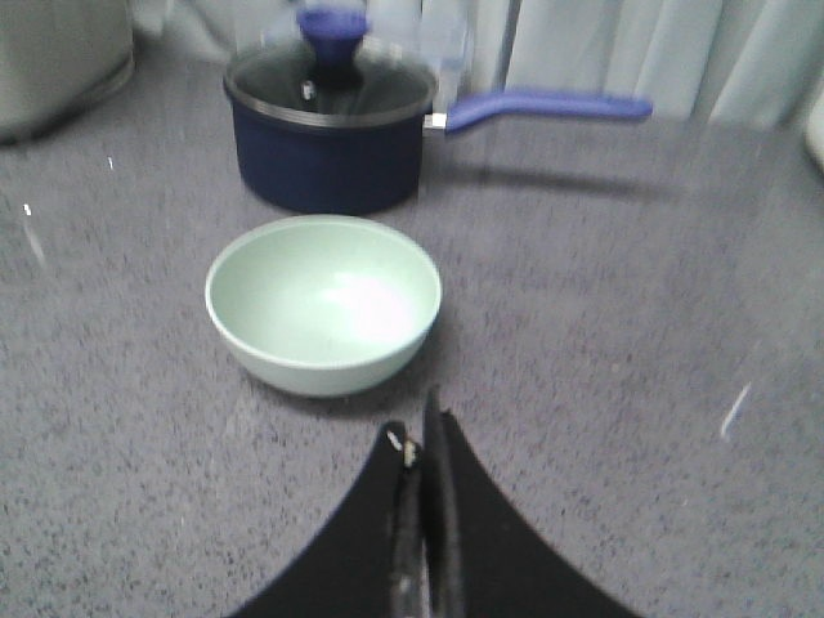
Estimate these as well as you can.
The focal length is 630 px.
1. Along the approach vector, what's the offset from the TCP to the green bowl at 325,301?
30.4cm
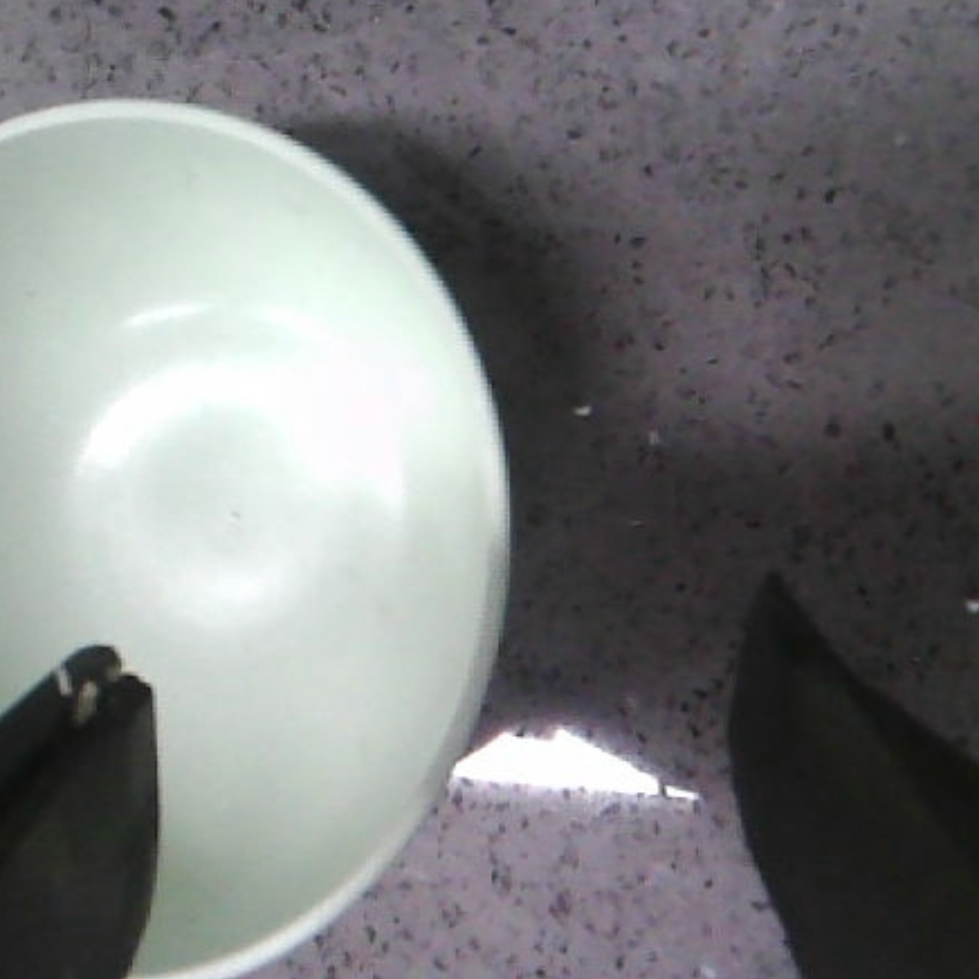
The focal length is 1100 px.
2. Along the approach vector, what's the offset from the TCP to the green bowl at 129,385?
12.3cm
